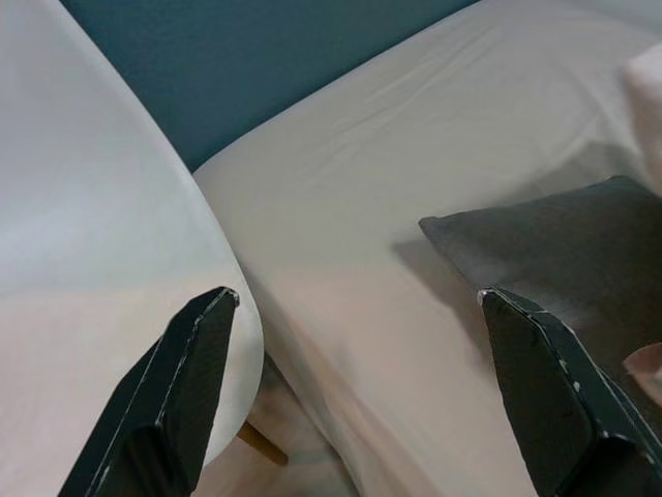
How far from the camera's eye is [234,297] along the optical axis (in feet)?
0.36

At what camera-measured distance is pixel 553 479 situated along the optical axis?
0.08 metres

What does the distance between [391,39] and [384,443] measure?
30.24 inches

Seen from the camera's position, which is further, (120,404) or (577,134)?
(577,134)

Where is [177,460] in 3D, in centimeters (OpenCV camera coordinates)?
(-2.7, 3.7, 7.2)

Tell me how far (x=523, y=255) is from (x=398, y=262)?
0.14m

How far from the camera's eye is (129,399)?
70mm

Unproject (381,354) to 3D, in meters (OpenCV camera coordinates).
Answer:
(0.047, 0.108, 0.425)

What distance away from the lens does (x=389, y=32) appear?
0.85 metres

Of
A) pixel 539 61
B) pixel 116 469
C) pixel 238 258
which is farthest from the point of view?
pixel 539 61

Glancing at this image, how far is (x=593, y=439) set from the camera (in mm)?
66

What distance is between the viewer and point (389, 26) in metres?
0.84

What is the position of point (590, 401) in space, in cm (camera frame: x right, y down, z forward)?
(4.2, 2.5, 6.9)

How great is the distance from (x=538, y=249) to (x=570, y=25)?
0.71 meters

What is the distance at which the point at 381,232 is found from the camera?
535mm

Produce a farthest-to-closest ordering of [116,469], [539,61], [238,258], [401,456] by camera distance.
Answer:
1. [539,61]
2. [238,258]
3. [401,456]
4. [116,469]

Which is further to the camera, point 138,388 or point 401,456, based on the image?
point 401,456

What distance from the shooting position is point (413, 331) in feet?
1.43

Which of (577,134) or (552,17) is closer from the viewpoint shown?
(577,134)

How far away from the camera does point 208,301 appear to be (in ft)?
0.31

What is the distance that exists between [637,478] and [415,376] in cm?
35.4

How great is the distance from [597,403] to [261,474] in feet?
2.83

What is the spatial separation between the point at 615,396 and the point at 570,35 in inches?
38.77
